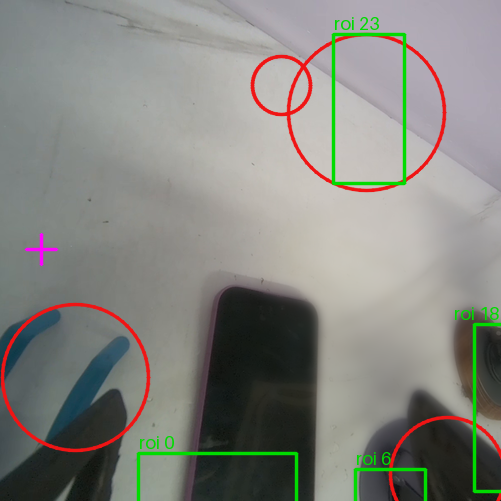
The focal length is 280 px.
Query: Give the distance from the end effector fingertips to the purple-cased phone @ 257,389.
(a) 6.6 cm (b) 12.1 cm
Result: a
